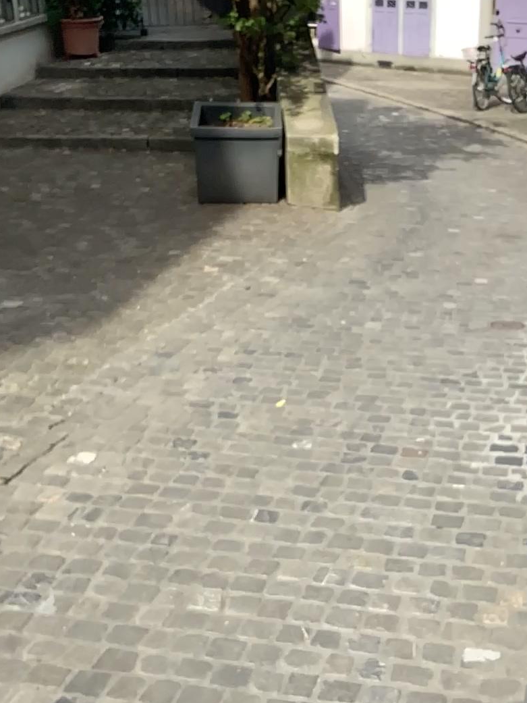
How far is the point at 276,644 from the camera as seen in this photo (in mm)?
2676

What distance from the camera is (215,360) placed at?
4.79 meters

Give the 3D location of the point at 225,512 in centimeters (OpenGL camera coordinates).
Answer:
(-12, -50, -339)

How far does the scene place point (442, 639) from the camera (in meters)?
2.67

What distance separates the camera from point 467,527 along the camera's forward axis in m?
3.24

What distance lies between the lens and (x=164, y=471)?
12.1 feet

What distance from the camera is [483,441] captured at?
153 inches

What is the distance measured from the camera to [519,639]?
2660 millimetres

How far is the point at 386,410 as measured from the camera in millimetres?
4183

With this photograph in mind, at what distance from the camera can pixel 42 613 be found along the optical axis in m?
2.86
